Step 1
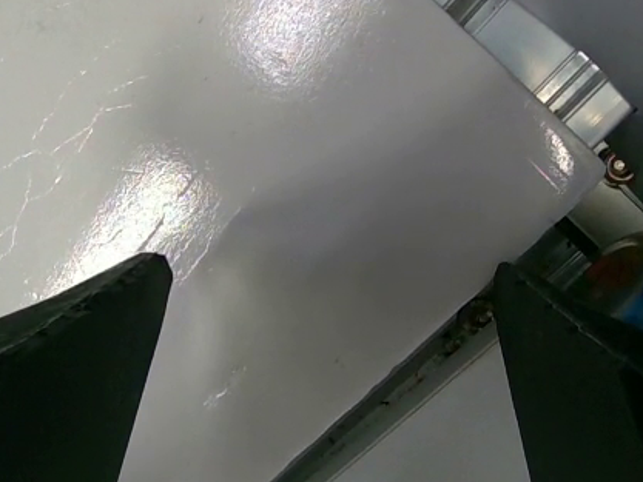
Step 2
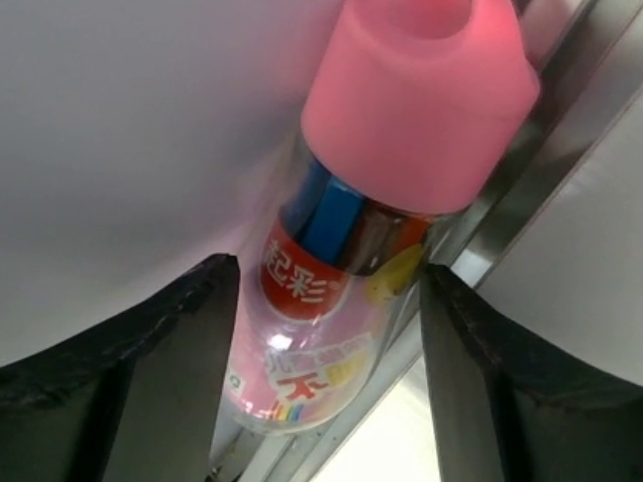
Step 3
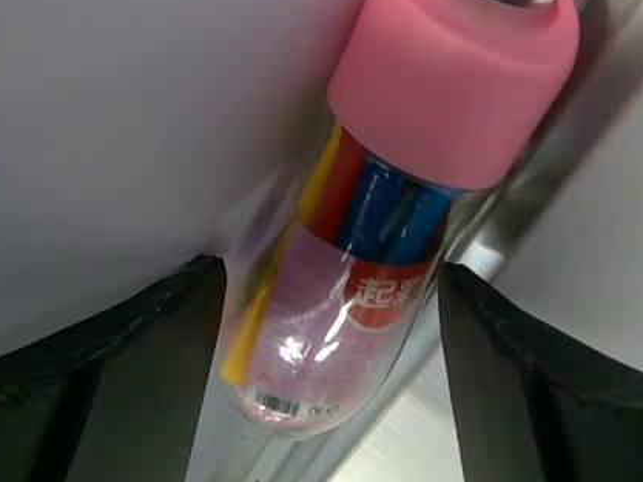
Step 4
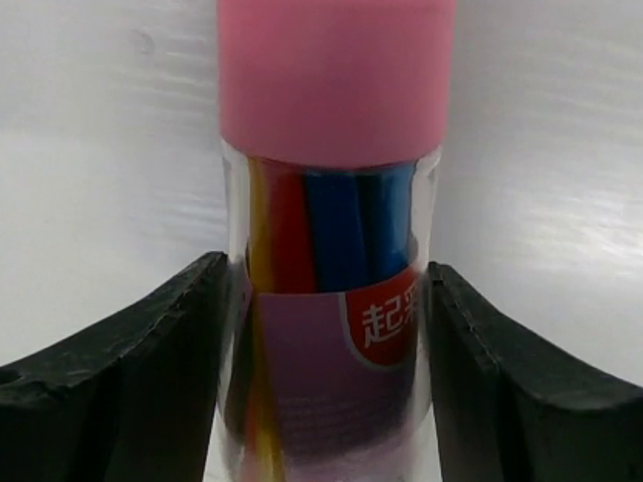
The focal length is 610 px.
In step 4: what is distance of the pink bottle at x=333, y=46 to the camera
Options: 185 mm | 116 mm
116 mm
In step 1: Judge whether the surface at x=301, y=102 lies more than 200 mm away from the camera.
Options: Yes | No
No
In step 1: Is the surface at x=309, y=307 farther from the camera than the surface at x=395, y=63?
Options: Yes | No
Yes
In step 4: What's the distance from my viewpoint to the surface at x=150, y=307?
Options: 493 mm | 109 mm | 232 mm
109 mm
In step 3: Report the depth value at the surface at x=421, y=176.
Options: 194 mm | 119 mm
119 mm
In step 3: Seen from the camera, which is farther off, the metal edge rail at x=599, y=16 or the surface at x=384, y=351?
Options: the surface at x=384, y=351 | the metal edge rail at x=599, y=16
the surface at x=384, y=351
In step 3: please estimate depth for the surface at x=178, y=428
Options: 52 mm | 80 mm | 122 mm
122 mm
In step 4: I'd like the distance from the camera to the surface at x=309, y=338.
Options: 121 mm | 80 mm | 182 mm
121 mm
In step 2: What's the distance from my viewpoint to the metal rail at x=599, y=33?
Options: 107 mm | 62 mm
107 mm
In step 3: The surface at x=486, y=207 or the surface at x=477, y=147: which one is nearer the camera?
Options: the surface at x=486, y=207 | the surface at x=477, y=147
the surface at x=477, y=147
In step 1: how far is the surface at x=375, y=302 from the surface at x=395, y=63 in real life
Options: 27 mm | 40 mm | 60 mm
60 mm
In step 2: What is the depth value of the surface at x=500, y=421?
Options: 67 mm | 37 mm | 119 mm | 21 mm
67 mm
